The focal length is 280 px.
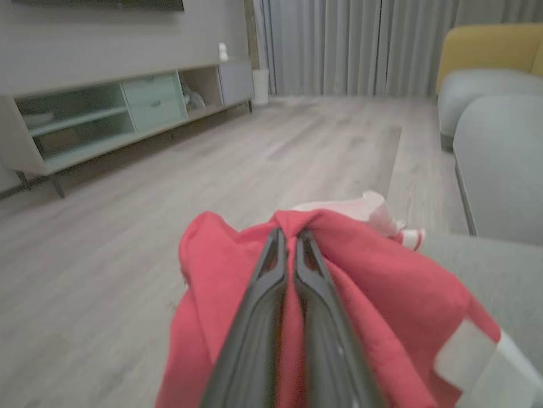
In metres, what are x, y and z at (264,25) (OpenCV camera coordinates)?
(-0.074, -2.122, 3.362)

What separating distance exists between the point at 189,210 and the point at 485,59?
2.507 m

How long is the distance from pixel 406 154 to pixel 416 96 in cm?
195.2

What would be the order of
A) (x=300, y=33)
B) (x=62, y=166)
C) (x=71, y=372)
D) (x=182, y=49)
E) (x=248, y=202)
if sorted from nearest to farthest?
1. (x=71, y=372)
2. (x=248, y=202)
3. (x=62, y=166)
4. (x=182, y=49)
5. (x=300, y=33)

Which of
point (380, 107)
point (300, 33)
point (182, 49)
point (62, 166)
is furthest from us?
point (300, 33)

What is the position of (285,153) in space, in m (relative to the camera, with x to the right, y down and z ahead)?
(0.090, -0.308, 1.705)

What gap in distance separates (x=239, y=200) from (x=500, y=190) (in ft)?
3.012

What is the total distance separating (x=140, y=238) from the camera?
1.043m

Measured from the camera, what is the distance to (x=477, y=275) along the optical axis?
25.5 centimetres

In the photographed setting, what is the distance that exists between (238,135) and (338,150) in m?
0.821

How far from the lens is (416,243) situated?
12.36 inches

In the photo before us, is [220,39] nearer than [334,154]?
No

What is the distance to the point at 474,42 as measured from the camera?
209.2cm

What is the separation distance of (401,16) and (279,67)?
1.446 m

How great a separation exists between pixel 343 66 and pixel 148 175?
2642mm

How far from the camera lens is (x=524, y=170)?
54.2 centimetres

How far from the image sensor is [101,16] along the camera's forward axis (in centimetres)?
175.9

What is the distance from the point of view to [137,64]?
2018mm

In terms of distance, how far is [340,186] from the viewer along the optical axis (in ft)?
4.128

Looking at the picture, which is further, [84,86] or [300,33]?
[300,33]

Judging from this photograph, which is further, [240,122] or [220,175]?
[240,122]

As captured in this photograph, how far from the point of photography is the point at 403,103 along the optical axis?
2.715 metres

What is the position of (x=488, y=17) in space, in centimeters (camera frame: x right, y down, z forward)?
(206.4, -178.4, 247.4)
